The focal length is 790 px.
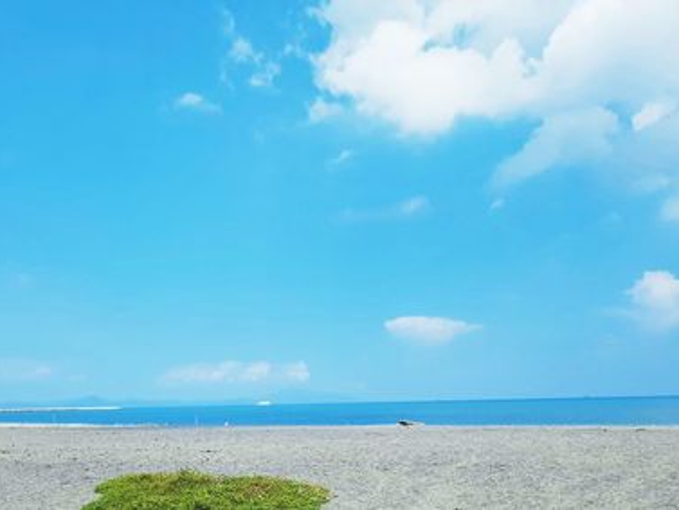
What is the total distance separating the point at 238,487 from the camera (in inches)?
952

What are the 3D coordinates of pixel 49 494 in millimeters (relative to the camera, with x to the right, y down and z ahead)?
(-9371, 7762, 24733)

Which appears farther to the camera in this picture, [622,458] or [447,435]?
[447,435]

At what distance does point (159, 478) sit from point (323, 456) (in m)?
12.9

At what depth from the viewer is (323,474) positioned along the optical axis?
29.8m

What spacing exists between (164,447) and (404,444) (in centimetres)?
1367

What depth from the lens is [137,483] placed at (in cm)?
2497

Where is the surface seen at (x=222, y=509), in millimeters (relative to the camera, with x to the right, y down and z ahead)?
(-3190, 6914, 21178)

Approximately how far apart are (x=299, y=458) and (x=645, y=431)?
26740mm

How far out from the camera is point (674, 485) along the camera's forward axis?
2671cm

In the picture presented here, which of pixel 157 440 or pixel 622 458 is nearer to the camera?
pixel 622 458

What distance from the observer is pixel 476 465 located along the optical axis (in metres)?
32.6

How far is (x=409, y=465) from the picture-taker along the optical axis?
32.5 metres

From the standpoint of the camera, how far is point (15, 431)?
2498 inches

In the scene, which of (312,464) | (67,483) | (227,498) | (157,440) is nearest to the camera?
(227,498)

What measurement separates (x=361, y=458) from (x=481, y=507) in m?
13.6

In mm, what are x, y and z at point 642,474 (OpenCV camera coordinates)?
(10862, 7948, 29406)

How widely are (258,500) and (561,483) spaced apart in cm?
1081

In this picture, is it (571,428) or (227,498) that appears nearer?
(227,498)

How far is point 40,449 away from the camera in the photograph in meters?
43.1

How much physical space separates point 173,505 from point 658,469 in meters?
19.2

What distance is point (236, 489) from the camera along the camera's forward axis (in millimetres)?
23941

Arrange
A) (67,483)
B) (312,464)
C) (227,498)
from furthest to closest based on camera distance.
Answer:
(312,464), (67,483), (227,498)
